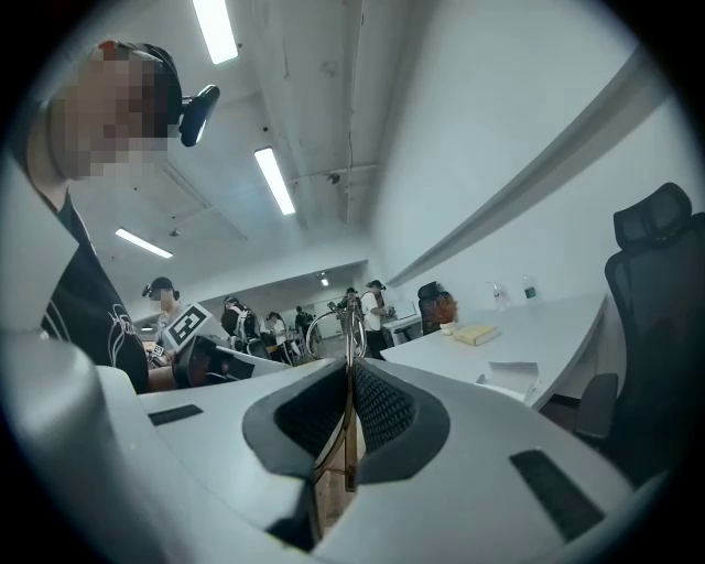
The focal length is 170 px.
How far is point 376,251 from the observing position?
344.7 centimetres

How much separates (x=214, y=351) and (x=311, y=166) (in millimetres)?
2730

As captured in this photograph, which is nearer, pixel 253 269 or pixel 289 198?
pixel 289 198

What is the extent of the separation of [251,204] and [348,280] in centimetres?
303.7

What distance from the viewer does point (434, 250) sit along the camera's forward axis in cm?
172.9

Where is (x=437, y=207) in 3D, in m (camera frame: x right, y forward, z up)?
(0.763, 1.328, 0.636)

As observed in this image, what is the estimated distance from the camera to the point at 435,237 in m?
1.482

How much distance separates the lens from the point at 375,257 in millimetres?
3566

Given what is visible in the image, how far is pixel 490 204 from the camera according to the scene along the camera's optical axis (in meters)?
0.868

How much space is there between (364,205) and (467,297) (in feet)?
8.505

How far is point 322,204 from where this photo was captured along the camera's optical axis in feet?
10.075

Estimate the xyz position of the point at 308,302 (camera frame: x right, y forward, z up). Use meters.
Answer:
(-1.197, 4.488, -0.651)

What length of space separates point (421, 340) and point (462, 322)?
408 millimetres

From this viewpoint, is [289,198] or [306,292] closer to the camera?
[289,198]

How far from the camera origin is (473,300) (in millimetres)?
1340

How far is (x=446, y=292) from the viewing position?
1.723 metres

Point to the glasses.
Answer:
(329, 325)

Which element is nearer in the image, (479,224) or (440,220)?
(479,224)
